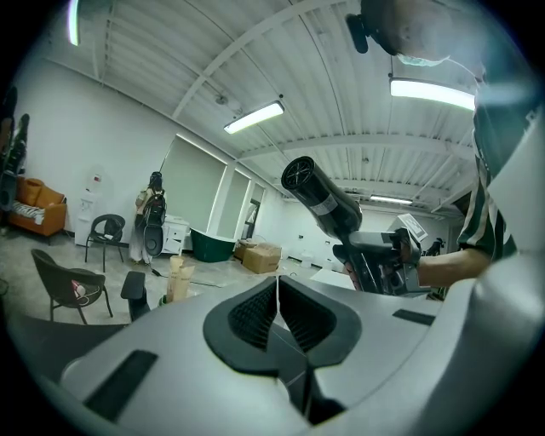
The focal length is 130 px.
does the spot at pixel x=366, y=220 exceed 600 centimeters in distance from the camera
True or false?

false

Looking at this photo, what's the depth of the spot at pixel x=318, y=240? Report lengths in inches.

Somewhere near 194.4 inches.

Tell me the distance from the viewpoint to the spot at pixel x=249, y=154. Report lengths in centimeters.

Depth: 318.0 centimeters.

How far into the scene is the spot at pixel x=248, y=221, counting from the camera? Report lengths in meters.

Looks like 4.758 meters.

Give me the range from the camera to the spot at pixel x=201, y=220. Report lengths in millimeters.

Estimated at 3162 millimeters.

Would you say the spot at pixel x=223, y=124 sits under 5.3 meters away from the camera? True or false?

true

